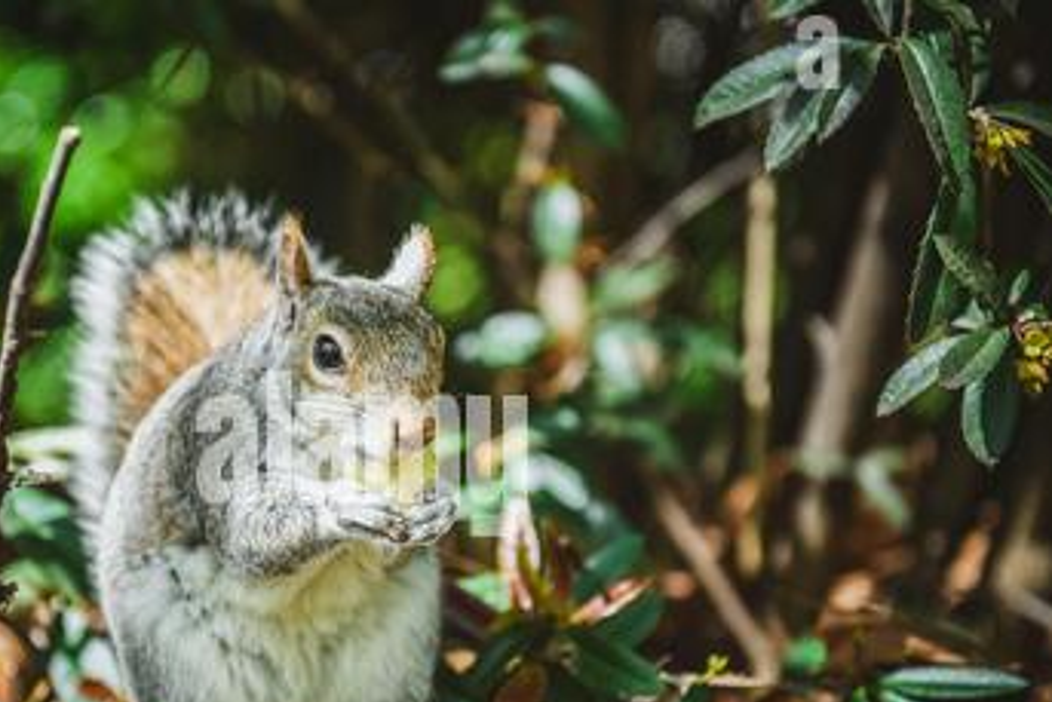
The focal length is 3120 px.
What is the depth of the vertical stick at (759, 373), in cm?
140.8
